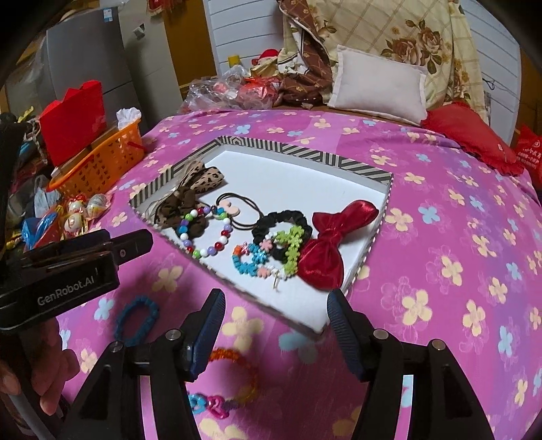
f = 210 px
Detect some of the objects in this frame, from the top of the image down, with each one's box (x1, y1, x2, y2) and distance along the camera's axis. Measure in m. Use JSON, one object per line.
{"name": "white pillow", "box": [328, 45, 427, 125], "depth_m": 0.589}
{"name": "brown bow hair tie", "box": [154, 160, 224, 239], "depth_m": 0.290}
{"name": "black hair tie", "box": [216, 192, 264, 230], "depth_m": 0.256}
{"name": "red velvet bow", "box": [297, 200, 379, 290], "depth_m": 0.186}
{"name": "colorful beaded bracelet", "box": [176, 205, 232, 259], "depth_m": 0.255}
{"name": "black scrunchie", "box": [252, 210, 313, 263], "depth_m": 0.233}
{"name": "colorful flower bracelet", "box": [232, 225, 305, 288], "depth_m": 0.194}
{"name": "colorful beaded bracelet", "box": [232, 243, 268, 277], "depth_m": 0.208}
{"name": "blue hair tie", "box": [114, 296, 159, 347], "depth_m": 0.170}
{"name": "colorful beaded bracelet", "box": [188, 348, 258, 419], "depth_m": 0.125}
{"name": "orange beaded bracelet", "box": [209, 348, 258, 409], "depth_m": 0.156}

